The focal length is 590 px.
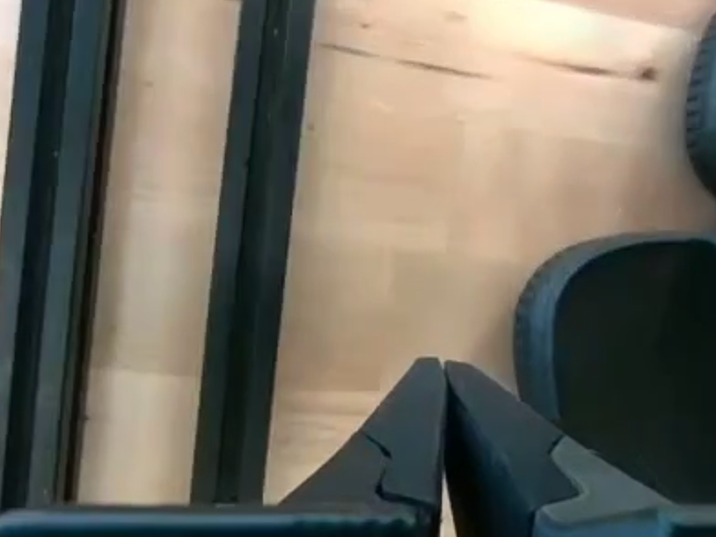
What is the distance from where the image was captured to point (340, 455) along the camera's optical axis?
6.7 centimetres

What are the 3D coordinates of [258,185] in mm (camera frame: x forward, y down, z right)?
(184, -25, -30)

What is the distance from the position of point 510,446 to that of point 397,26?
0.163 m

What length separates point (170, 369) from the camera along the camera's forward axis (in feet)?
0.623

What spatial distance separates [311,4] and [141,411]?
5.40 inches

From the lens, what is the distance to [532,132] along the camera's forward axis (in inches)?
7.95

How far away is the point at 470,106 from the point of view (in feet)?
0.654

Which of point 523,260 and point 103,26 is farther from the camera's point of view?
point 523,260

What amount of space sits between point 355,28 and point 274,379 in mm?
116

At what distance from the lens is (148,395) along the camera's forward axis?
0.621 feet

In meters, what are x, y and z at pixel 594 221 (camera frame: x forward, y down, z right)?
(0.204, -0.017, 0.084)

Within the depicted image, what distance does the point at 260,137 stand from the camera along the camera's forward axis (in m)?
0.183

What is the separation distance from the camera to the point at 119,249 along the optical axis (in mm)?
188

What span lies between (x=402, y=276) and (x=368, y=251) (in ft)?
0.047

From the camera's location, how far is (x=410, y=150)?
19.7cm

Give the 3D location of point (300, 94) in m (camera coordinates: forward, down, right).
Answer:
(0.184, -0.053, -0.017)

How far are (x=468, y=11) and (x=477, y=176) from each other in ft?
0.181

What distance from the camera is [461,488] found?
85 millimetres
